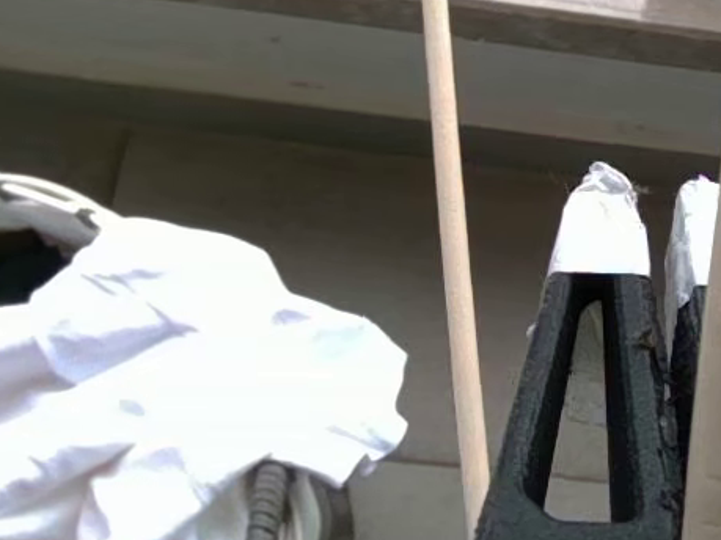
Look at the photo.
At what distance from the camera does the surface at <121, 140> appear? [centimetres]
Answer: The camera is 83.5 centimetres from the surface at <121, 140>.
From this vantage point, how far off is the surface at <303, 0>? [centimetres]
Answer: Looks like 56.7 centimetres.
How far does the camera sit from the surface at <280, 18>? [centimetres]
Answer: Approximately 61.5 centimetres.
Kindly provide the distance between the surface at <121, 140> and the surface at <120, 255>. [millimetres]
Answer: My estimate is 419 millimetres.
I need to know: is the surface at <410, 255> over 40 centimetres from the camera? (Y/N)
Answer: Y.
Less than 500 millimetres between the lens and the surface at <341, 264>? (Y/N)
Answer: N.
